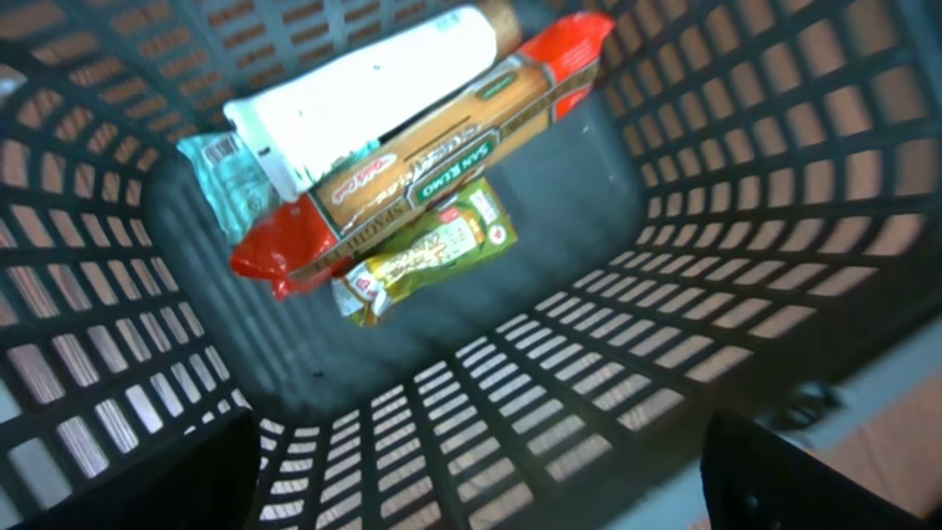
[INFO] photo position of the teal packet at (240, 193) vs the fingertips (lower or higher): higher
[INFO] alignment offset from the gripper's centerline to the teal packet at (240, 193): 0.155 m to the left, then 0.024 m down
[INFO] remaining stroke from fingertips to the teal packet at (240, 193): 0.237 m
